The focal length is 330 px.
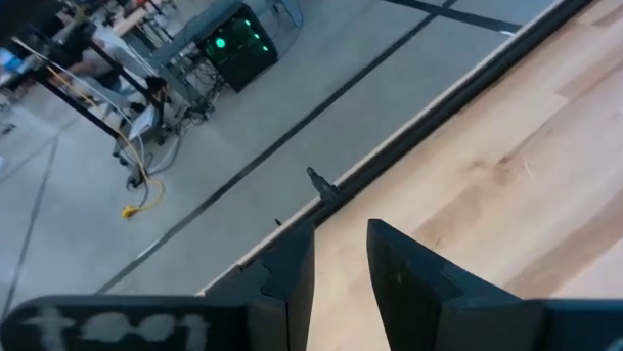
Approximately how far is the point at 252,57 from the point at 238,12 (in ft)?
1.129

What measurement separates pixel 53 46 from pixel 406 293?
335.8 cm

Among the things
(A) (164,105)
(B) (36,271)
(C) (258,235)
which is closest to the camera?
(C) (258,235)

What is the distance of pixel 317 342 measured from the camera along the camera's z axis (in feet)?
1.190

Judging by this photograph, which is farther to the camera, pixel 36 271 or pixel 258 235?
pixel 36 271

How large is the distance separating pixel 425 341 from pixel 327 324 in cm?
33.1

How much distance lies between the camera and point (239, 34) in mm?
2601

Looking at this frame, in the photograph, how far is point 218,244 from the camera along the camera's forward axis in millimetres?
1860

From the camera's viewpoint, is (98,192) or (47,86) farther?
(98,192)

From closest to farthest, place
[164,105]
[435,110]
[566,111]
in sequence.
1. [566,111]
2. [435,110]
3. [164,105]

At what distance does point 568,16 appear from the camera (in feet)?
1.480

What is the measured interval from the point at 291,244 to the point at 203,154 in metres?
2.573

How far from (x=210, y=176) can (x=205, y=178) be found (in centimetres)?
5.0

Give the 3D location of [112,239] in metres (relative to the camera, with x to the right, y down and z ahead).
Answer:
(-1.491, 0.482, 2.464)

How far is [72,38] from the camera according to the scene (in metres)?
2.640

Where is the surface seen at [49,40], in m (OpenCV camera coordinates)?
(-2.020, -1.042, 2.546)

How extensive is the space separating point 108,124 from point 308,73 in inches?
89.58

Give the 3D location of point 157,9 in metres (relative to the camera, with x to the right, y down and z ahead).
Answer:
(-1.234, -1.324, 2.639)

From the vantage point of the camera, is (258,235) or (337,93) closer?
(258,235)

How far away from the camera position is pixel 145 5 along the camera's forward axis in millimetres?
2548

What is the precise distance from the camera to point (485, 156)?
15.55 inches

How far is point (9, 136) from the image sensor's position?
455.6cm

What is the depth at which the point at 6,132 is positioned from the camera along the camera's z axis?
14.927 ft
